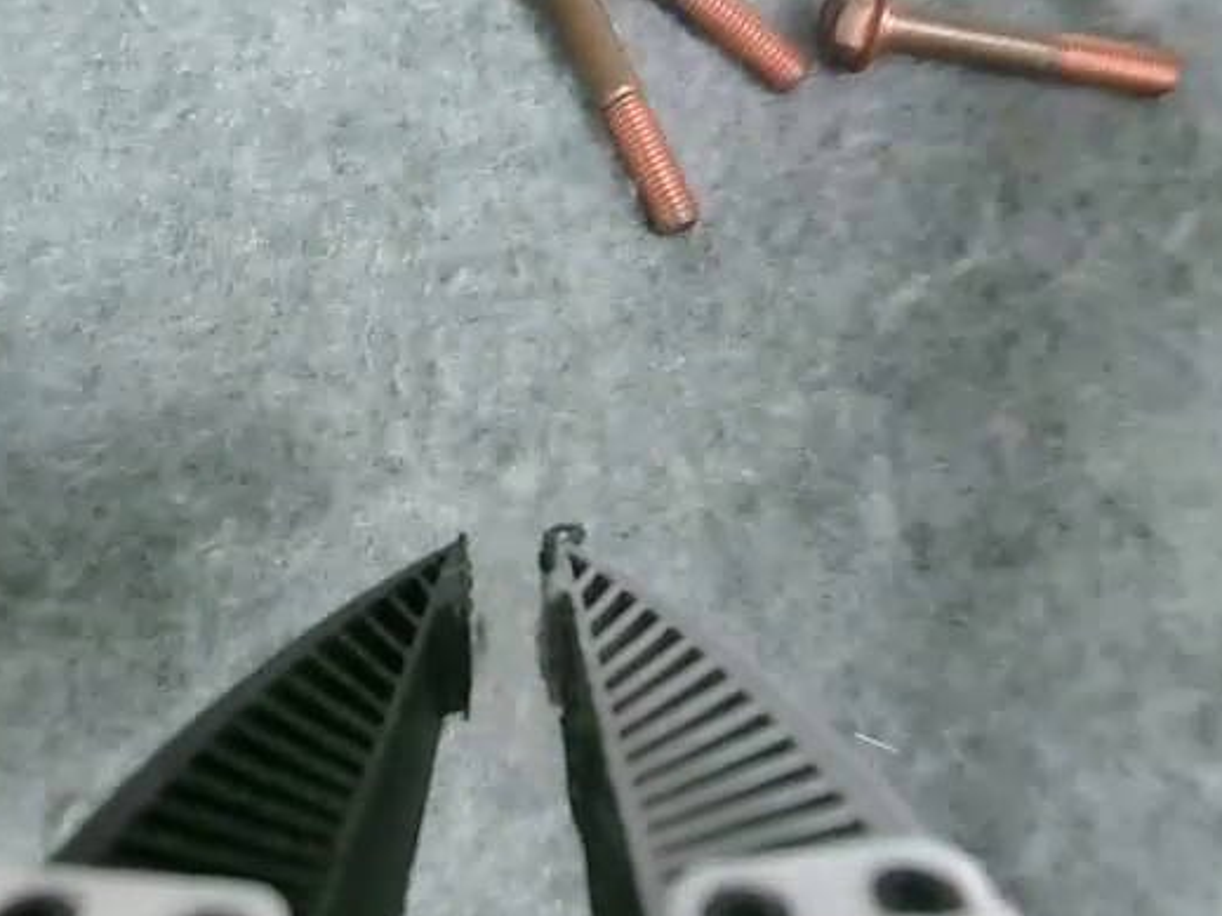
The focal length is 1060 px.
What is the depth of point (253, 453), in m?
0.20
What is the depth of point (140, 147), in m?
0.21
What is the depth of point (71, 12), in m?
0.22
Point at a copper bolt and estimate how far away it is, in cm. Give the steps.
Pixel: (860, 27)
Opposite edges: (820, 16), (1151, 45)
Span in the image = sqrt((1151 - 820)^2 + (45 - 16)^2) = 332 px
Real span ≈ 6.9 cm
Distance = focal length * real span / span in the image = 1060 * 6.9 / 332 = 22.0 cm
